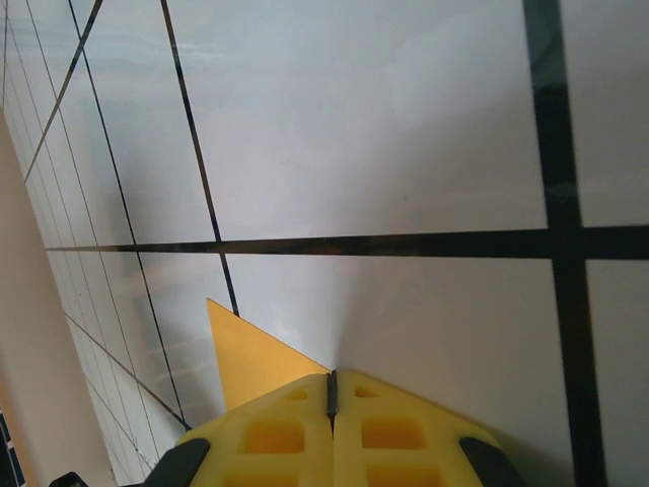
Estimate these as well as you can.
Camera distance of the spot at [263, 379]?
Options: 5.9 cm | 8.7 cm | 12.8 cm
12.8 cm
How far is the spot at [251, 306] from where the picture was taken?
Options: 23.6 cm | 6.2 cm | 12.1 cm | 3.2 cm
12.1 cm
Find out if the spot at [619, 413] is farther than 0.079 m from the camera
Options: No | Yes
No
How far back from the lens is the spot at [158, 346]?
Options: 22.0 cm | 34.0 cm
22.0 cm
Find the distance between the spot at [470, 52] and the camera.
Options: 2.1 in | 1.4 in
2.1 in
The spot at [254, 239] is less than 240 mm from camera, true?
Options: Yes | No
Yes
